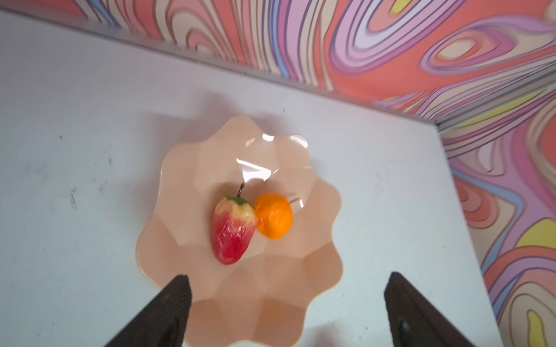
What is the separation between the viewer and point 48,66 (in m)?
0.284

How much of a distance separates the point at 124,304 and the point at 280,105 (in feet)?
1.128

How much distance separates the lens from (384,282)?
0.437 meters

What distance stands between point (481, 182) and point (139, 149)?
2.674 feet

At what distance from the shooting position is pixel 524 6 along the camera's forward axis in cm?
37.2

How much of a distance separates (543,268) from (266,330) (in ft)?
2.194

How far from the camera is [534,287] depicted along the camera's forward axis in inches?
21.48

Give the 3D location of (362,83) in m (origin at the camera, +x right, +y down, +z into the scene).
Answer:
(0.196, -0.196, 0.527)

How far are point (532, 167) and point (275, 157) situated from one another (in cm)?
64.5

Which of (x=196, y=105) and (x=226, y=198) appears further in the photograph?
(x=196, y=105)

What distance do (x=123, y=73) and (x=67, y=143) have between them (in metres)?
0.110

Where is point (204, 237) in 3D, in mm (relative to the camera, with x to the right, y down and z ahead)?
(-91, 74, 303)

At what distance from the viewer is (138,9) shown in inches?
12.97

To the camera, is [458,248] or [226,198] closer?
[226,198]

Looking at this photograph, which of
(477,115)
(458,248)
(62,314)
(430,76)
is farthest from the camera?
(477,115)

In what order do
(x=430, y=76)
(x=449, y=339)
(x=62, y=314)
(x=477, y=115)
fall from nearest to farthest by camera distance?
(x=449, y=339) < (x=62, y=314) < (x=430, y=76) < (x=477, y=115)

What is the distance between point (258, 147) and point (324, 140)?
0.575 ft

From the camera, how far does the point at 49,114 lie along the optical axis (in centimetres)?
27.3

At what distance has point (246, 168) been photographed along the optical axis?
34.5 centimetres

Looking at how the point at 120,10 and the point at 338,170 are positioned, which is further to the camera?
the point at 338,170

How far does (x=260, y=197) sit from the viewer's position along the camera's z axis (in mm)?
322

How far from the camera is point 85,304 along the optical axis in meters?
0.250

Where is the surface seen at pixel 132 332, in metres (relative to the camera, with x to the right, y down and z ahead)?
(-0.040, 0.041, 0.069)
